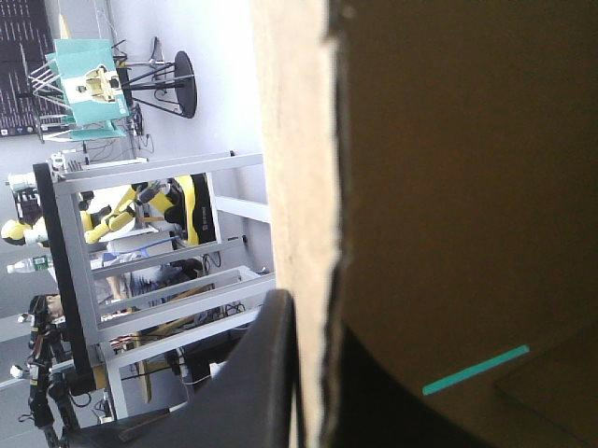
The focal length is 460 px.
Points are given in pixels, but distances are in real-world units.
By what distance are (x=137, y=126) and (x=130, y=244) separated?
1833mm

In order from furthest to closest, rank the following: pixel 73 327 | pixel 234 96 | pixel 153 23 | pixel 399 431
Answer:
pixel 153 23, pixel 234 96, pixel 73 327, pixel 399 431

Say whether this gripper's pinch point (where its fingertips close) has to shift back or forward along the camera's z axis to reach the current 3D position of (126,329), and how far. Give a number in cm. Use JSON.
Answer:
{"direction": "forward", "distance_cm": 171.3}

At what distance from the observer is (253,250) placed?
2.956 meters

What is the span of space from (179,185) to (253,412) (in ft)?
11.546

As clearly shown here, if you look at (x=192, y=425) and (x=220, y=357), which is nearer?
(x=192, y=425)

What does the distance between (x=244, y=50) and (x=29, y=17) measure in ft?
11.155

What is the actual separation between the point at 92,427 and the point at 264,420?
2.016 meters

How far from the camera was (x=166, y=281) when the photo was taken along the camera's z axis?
3597mm

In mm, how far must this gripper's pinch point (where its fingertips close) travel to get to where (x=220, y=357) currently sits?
2232

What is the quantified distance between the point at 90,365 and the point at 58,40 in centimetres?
232.6

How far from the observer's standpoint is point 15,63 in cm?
470.8

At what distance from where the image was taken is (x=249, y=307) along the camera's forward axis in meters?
2.411

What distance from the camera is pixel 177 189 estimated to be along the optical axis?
3.585 meters

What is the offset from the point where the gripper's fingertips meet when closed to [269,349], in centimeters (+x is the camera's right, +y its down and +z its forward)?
(-0.7, -0.4, -3.4)

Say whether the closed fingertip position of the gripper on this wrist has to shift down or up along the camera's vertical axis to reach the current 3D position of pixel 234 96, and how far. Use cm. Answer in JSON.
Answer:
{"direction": "up", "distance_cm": 69.0}

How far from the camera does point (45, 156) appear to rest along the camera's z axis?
183.20 inches

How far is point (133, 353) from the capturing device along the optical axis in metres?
1.859

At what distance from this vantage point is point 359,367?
0.261 ft

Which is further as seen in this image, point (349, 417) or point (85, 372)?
point (85, 372)

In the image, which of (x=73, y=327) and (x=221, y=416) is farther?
(x=73, y=327)

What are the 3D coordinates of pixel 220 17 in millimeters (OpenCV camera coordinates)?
(-469, -1138, 2868)

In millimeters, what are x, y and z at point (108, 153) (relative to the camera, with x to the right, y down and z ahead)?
(-2157, -552, 5357)

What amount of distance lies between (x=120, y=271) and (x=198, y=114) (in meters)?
1.298

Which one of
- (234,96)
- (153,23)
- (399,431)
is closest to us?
(399,431)

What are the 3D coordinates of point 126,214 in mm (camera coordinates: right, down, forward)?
(-1221, 93, 3343)

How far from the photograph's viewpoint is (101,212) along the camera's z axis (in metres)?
3.365
